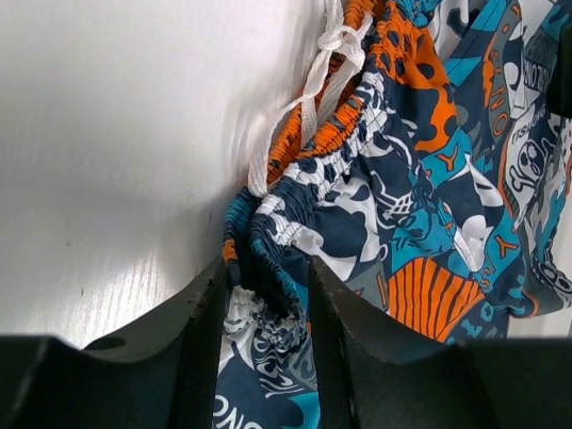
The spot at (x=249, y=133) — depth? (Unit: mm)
188 mm
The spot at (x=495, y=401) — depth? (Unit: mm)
35 mm
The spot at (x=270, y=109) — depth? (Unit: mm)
193 mm
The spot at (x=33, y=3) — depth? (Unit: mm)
122 mm
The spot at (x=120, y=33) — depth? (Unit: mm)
141 mm
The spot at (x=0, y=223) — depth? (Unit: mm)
126 mm
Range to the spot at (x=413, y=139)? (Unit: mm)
246 mm
